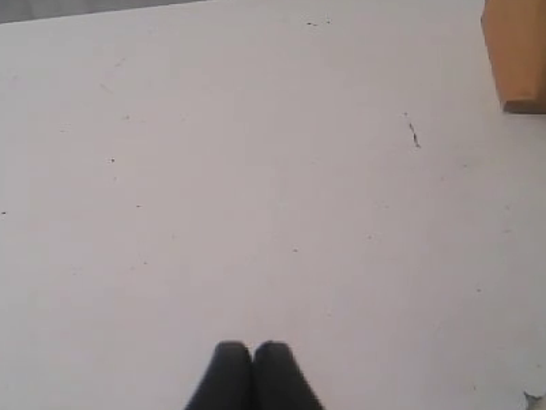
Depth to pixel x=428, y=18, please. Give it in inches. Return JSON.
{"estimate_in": 22.9}
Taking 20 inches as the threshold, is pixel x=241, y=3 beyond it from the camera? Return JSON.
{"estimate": true}
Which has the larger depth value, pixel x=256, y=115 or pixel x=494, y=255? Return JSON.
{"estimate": "pixel x=256, y=115"}
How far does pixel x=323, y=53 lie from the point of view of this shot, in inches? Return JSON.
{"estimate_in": 21.9}
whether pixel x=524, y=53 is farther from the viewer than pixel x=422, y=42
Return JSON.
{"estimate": false}
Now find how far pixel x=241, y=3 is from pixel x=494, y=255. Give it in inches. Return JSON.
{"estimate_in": 15.5}
